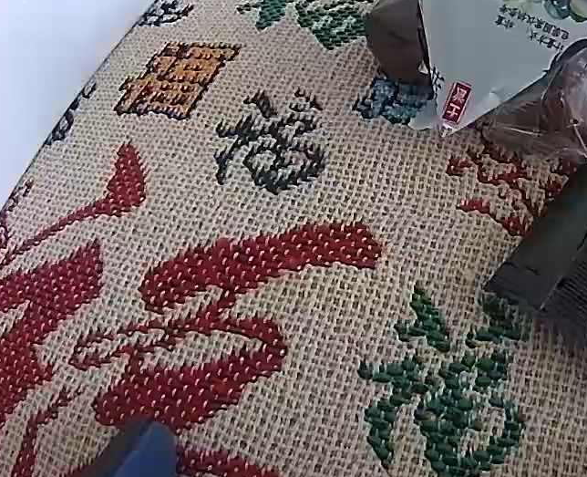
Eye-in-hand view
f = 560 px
What's the distance to the point at (55, 47) from the camera position? Roughly is fine. 7 in
Which sits in front relative to the camera, the point at (223, 437) or the point at (314, 102)? the point at (223, 437)
What's the distance to the point at (257, 408) from the camera position? Roughly is fine. 5 in
How far is the point at (80, 162) from where the picture was taken? Roughly is fine. 7 in
